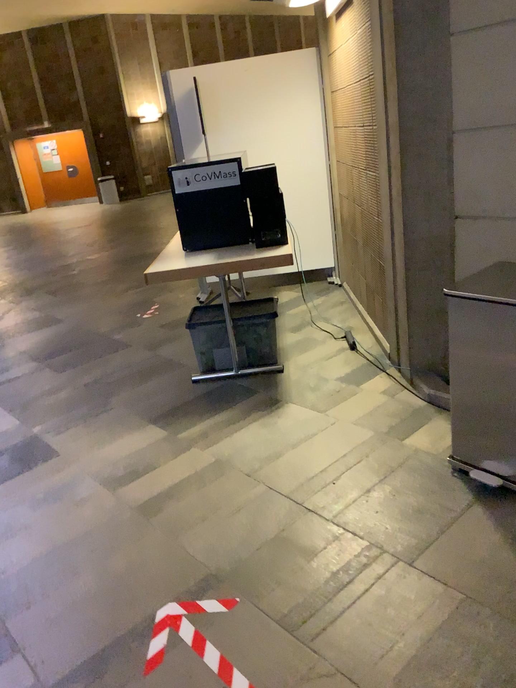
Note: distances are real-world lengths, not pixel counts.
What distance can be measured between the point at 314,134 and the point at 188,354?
228 cm

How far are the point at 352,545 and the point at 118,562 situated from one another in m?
0.84

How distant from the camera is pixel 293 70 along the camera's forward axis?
4.69m

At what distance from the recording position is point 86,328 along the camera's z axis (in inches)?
191

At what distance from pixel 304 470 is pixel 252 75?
354 cm

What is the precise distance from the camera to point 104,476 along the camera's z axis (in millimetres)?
2643

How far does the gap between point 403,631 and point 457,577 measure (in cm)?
28

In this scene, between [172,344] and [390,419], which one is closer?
[390,419]

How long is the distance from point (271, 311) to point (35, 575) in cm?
205

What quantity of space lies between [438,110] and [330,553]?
1969 mm

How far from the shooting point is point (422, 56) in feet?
8.30

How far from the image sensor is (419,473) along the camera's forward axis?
7.64 feet

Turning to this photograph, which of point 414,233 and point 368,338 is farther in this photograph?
point 368,338

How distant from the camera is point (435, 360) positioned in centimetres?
294

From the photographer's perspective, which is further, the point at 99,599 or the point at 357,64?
the point at 357,64

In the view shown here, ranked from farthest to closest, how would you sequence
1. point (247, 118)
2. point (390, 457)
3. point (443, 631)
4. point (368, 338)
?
1. point (247, 118)
2. point (368, 338)
3. point (390, 457)
4. point (443, 631)

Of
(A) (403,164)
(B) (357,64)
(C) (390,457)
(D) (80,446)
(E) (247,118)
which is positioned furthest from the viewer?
(E) (247,118)

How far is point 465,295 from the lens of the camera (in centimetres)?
206

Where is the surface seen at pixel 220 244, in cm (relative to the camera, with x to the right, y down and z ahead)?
(-23, -57, 355)

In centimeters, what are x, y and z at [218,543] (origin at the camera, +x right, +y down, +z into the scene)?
(-14, 76, 210)

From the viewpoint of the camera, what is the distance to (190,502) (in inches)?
92.7

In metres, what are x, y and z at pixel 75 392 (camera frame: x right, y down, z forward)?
(-1.15, 0.36, 3.63)

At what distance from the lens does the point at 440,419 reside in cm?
269
